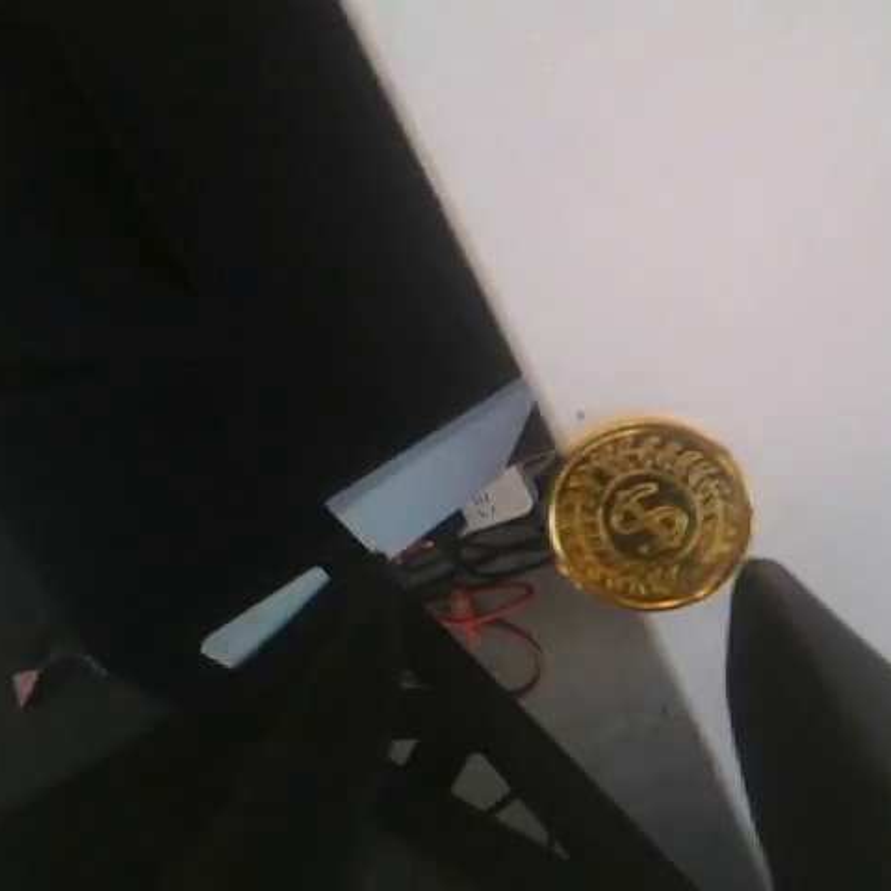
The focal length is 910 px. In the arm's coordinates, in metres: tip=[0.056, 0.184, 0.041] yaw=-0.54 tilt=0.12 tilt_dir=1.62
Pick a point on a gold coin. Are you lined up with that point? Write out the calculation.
Gold coin: at (648, 515)
Where the gripper would land: (572, 562)
Offset right in the image ≈ 0.011 m
Offset up in the image ≈ 0.008 m
Image right, in the arm's axes = (cos(yaw), sin(yaw)) = (cos(-0.54), sin(-0.54)) = (0.858, -0.514)
Image up, in the arm's axes = (-sin(yaw), cos(yaw)) = (0.514, 0.858)
Move = offset right × image right + offset up × image up = 0.011 × (0.858, -0.514) + 0.008 × (0.514, 0.858) = (0.014, 0.001) m
New position = tip + move = (0.056, 0.184) + (0.014, 0.001) = (0.070, 0.185) m
Length of the move = √(0.014² + 0.001²) = 0.014 m
Lined up (within 0.02 m)? 0.014 < 0.02, so yes
